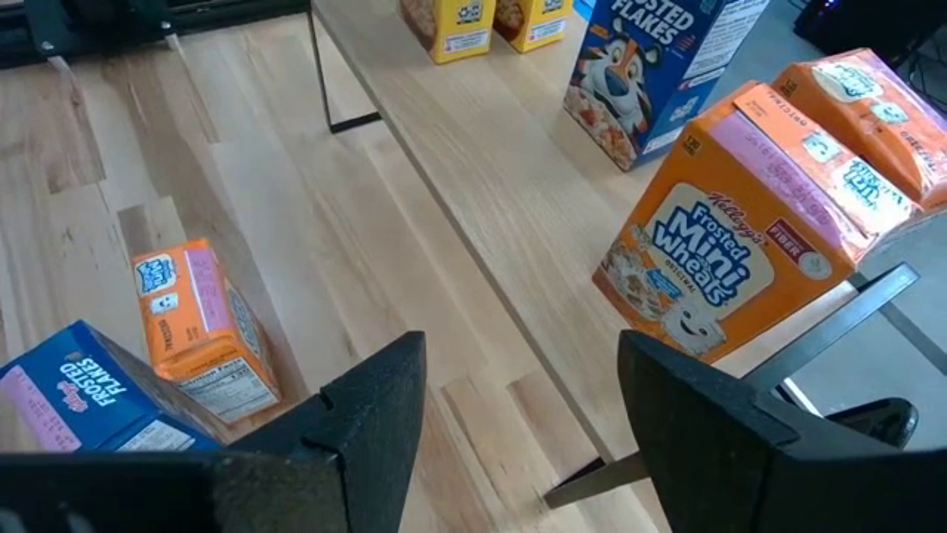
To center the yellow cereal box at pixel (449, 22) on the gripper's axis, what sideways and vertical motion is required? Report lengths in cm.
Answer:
The sideways and vertical offset from the gripper's axis to the yellow cereal box at pixel (449, 22) is 3.4cm to the left and 9.5cm up.
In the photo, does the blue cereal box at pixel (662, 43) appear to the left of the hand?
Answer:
No.
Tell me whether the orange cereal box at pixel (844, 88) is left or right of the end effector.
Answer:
Easy: right.
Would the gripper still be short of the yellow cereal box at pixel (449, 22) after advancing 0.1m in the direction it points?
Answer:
Yes.
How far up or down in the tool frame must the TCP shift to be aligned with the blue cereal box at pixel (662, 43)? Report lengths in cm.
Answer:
The up/down move of the end effector in its own frame that lines it up with the blue cereal box at pixel (662, 43) is 7.7cm up.
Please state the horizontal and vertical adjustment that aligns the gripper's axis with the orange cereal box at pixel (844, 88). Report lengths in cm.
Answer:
To center the orange cereal box at pixel (844, 88) on the tool axis, the gripper moves 12.7cm to the right and 5.6cm up.
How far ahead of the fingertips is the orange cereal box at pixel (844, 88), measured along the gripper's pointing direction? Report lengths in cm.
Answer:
9.8cm more.
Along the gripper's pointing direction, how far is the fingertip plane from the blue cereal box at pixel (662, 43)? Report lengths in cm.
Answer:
The blue cereal box at pixel (662, 43) is 17.8cm ahead.
